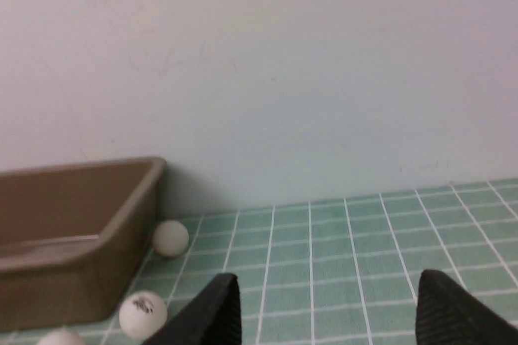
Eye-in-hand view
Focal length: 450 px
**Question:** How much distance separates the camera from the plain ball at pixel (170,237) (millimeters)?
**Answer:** Around 513 mm.

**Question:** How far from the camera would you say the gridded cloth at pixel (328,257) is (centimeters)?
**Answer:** The gridded cloth at pixel (328,257) sits about 49.2 cm away.

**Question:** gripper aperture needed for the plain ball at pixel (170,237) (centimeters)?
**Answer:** About 3.9 cm, judging by the image.

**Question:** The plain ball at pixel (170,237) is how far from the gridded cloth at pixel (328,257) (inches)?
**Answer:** The distance is about 7.1 in.

